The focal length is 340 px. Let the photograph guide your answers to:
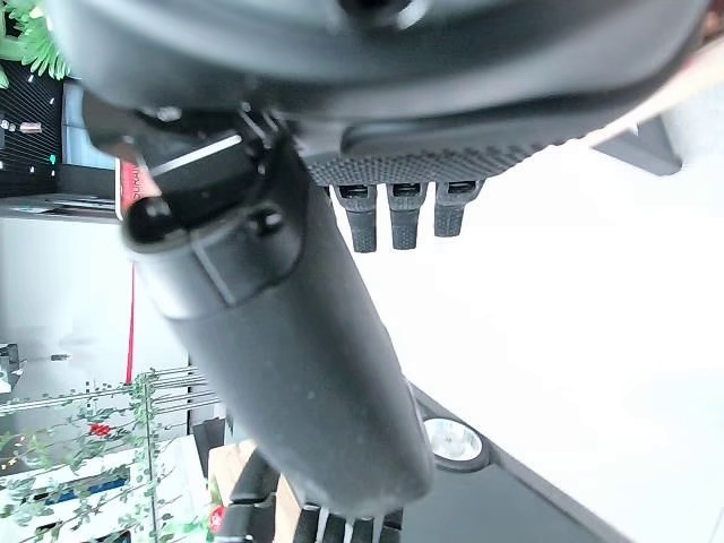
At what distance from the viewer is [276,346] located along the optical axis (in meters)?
0.062

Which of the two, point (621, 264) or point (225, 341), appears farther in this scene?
point (621, 264)

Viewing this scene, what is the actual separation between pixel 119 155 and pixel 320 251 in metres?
0.034

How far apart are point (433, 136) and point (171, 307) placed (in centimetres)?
5.2

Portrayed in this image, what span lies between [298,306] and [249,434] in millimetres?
35

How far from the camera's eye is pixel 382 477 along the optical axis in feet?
0.284

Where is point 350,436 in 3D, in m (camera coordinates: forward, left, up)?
(0.077, 0.002, -0.035)

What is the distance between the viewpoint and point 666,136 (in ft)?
1.675

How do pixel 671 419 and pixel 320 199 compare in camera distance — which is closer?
pixel 320 199

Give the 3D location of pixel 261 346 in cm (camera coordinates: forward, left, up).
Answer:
(6.2, 1.8, -1.2)

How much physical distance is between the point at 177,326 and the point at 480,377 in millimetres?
790

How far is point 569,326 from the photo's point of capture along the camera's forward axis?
23.75 inches

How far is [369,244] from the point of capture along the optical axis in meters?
0.163

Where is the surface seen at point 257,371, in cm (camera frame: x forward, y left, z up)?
(6.4, 1.9, -1.7)

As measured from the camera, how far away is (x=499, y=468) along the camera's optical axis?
730mm

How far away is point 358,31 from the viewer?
0.039m

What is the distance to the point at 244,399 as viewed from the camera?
68 millimetres

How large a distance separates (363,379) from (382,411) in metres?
0.012

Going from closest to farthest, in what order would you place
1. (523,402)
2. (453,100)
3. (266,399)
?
(453,100) → (266,399) → (523,402)

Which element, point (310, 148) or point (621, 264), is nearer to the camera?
point (310, 148)

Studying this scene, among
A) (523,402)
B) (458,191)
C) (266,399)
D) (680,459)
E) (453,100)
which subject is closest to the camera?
(453,100)

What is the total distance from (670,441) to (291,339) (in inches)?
26.47

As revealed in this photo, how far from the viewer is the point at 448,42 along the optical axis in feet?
0.133
